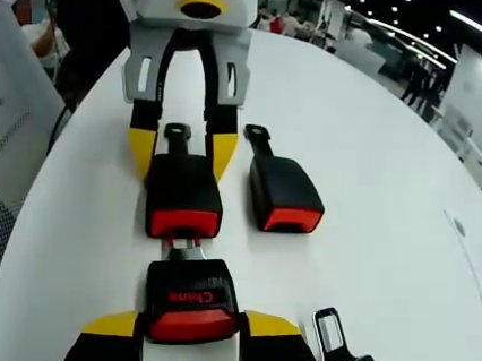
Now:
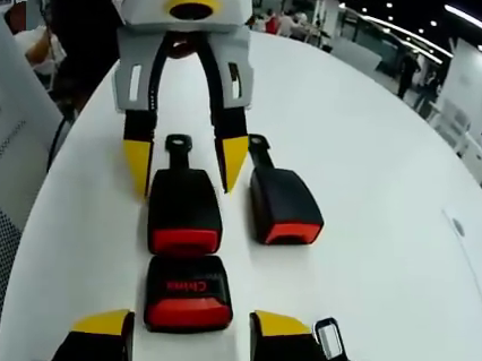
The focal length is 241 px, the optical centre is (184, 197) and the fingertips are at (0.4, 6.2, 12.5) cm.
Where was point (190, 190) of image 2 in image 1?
[189, 174]
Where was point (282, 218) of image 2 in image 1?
[281, 204]
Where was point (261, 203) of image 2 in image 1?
[261, 189]
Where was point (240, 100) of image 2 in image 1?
[234, 98]
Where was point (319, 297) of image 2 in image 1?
[319, 286]
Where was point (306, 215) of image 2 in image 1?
[306, 202]
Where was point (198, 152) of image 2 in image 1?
[197, 140]
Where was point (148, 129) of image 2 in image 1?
[154, 119]
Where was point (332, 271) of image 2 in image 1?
[331, 261]
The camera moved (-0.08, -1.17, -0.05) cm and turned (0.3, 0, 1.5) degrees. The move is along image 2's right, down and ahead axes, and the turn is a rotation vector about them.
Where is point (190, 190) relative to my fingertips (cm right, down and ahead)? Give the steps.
In image 1: (189, 174)
Lens distortion: small
Without the rotation = (189, 174) rotated by (-0.3, 0, -1.5) degrees = (188, 175)
Shift in y = 175 − 190 = -15 px
Pixels from centre = 175 − 197 = -22 px
Depth = (focal length × move down − pixels from centre × move ahead) ÷ shift = (241 × (-1.17) − (-22) × (-0.05)) ÷ (-15) = (-281.97 − 1.1) ÷ (-15) = -283.07 ÷ (-15) = 18.9 cm
Right of the camera = (x − centre x) × depth ÷ focal length = (190 − 184) × 18.9 ÷ 241 = 0.5 cm
Down from the camera = (y − centre y) × depth ÷ focal length = (190 − 197) × 18.9 ÷ 241 = -0.5 cm
Offset = (right, down, depth) − fingertips = (0.5, -0.5, 18.9) − (0.4, 6.2, 12.5) = (0.1, -6.7, 6.4) cm
Between the fingers? no
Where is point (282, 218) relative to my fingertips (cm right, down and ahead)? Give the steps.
In image 1: (281, 204)
Lens distortion: too large to triangulate
Depth by eye ≈ 16.8 cm
Right of the camera ≈ 7.3 cm
Down from the camera ≈ 1.6 cm
Offset = (right, down, depth) − fingertips = (7.3, 1.6, 16.8) − (0.4, 6.2, 12.5) = (6.9, -4.6, 4.3) cm
Between the fingers? no
